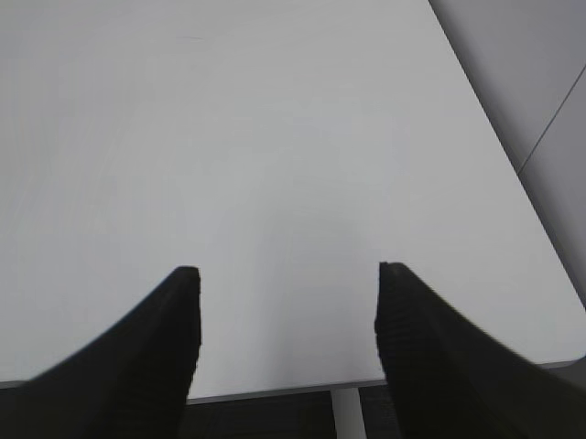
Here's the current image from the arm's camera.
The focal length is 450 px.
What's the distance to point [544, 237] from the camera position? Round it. Somewhere near 0.40m.
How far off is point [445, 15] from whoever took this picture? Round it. The depth is 0.64m.
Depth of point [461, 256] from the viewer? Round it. Around 0.39m.
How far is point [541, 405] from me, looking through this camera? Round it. Close to 0.06m.
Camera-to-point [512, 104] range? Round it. I'd estimate 0.49m.
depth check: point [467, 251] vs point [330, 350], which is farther Probably point [467, 251].
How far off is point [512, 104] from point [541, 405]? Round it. That's roughly 0.50m.
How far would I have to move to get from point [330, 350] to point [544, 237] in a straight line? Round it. About 0.22m.
